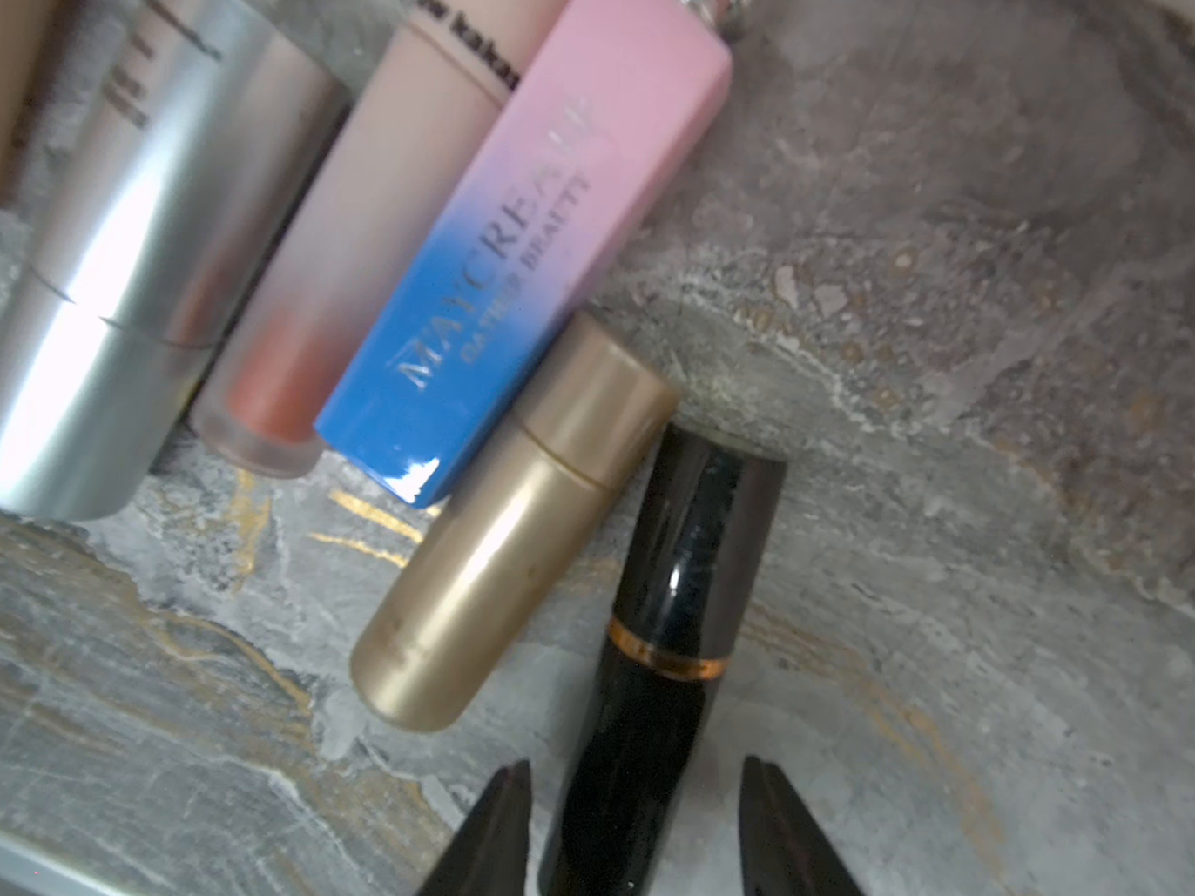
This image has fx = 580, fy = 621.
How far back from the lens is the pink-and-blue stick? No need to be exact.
8cm
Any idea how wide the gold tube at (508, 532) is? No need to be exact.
2cm
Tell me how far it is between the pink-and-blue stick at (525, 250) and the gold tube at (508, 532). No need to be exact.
4cm
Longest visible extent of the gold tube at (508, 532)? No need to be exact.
6cm
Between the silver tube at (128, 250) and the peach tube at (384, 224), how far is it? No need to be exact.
4cm
